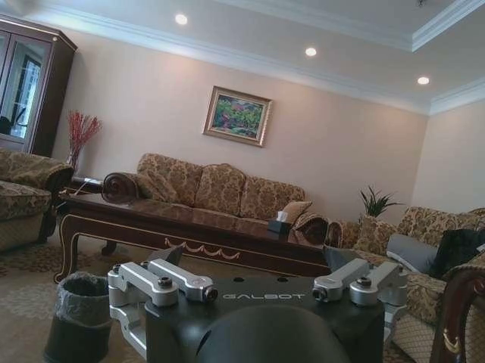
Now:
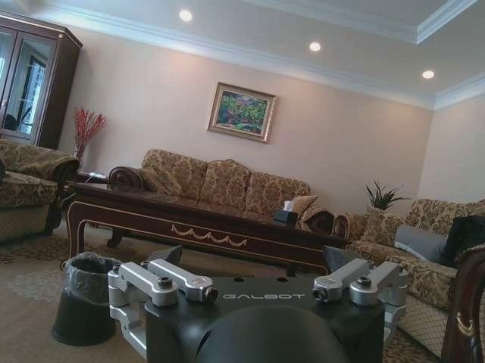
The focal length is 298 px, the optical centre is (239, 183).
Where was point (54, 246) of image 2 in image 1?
[48, 256]
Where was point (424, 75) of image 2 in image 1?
[419, 81]
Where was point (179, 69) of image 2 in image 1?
[175, 73]
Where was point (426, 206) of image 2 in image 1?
[418, 214]
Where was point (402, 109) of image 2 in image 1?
[397, 114]
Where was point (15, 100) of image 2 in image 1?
[9, 103]
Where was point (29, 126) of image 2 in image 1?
[24, 128]
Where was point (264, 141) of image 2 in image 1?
[260, 145]
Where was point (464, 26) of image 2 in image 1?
[459, 35]
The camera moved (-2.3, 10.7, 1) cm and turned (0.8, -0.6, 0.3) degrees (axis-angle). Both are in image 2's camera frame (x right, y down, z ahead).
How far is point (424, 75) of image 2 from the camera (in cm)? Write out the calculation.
Match in image 1: (419, 81)
Lens distortion: small
Without the rotation = (419, 81) rotated by (-0.8, 0.6, -0.3) degrees = (422, 84)
Shift in y = 84 - 75 = 9 px, too small to triangulate
Depth ≈ 365.0 cm
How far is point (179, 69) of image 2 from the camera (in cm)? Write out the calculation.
Match in image 1: (175, 73)
Lens distortion: small
Without the rotation = (175, 73) rotated by (-0.8, 0.6, -0.3) degrees = (178, 78)
Shift in y = 78 - 69 = 9 px, too small to triangulate
Depth ≈ 388.5 cm
